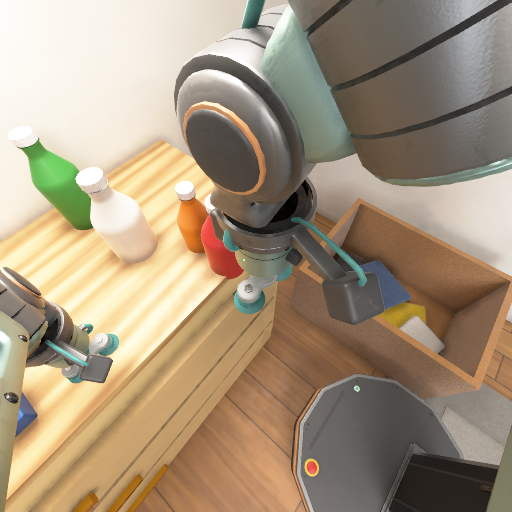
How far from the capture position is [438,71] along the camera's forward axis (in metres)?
0.06

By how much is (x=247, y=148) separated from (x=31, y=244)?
28.05 inches

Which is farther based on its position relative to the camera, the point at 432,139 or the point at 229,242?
the point at 229,242

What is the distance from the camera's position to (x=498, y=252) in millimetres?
1211

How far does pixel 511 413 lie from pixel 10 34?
197.5cm

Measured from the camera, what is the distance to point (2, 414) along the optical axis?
0.10 meters

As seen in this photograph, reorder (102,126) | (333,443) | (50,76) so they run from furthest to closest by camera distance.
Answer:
(333,443) → (102,126) → (50,76)

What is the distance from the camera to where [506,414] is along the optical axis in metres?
1.18

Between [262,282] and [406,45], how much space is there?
0.23 metres

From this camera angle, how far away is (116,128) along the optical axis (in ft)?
2.25

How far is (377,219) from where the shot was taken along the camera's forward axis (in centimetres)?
129.9

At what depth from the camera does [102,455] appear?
20.10 inches

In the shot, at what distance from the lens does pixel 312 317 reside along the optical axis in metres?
1.37

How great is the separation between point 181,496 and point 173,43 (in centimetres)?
151.9

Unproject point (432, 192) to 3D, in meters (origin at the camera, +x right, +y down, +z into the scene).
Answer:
(0.783, -0.282, 1.222)

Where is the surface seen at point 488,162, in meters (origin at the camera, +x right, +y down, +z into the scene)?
(0.057, -0.023, 0.068)

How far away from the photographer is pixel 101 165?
27.86 inches

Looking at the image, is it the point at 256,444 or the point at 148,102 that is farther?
the point at 256,444

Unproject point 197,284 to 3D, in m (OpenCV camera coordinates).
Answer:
(-0.118, 0.058, 0.557)

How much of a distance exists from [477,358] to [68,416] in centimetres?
118.2

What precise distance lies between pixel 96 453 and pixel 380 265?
4.508 feet

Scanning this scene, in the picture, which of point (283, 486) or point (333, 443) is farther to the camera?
point (283, 486)

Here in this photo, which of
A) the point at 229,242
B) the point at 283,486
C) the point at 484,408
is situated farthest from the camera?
the point at 484,408
